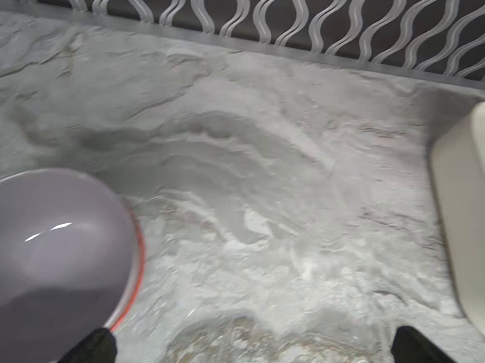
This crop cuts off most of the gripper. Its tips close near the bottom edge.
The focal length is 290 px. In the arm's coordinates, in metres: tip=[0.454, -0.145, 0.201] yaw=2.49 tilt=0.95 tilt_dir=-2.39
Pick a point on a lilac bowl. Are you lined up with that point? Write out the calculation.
Lilac bowl: pixel (35, 265)
Where the gripper would land, going straight down: (203, 342)
Error right in the picture ≈ -0.136 m
Error up in the picture ≈ 0.052 m
Picture right, in the arm's axes = (cos(yaw), sin(yaw)) = (cos(2.49), sin(2.49)) = (-0.795, 0.606)
Picture up, in the arm's axes = (-sin(yaw), cos(yaw)) = (-0.606, -0.795)
Move = error right × picture right + error up × picture up = -0.136 × (-0.795, 0.606) + 0.052 × (-0.606, -0.795) = (0.077, -0.124) m
New position = tip + move = (0.454, -0.145) + (0.077, -0.124) = (0.531, -0.269) m
Distance to move = √(0.077² + (-0.124)²) = 0.146 m
Lined up (within 0.02 m)? 0.146 ≥ 0.02, so no
